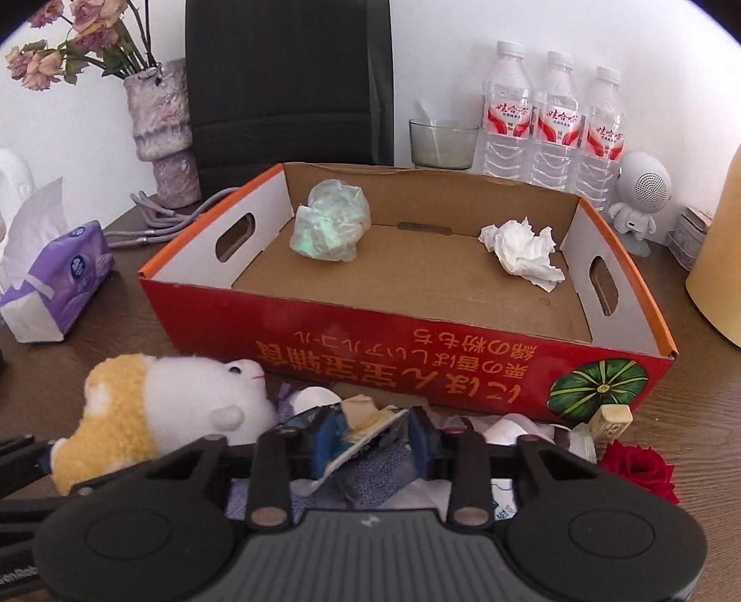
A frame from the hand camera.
Tell me the distance from the viewpoint to the small wooden block. I need it in cm. Say it as you would aloud. -> fifteen centimetres
how wide would u say the crumpled green plastic bag is
I need it in cm. Say it as you would aloud. -> six centimetres
Tell which is farther away: the plush toy or the white tissue wad. -> the white tissue wad
Tell me how far it is between the red cardboard box seen at (408, 338) and the small wooden block seen at (612, 419). I need it in cm. Say it as you would aloud. -> twelve centimetres
Need the closer of the crumpled green plastic bag and the red cardboard box to the camera. -> the red cardboard box
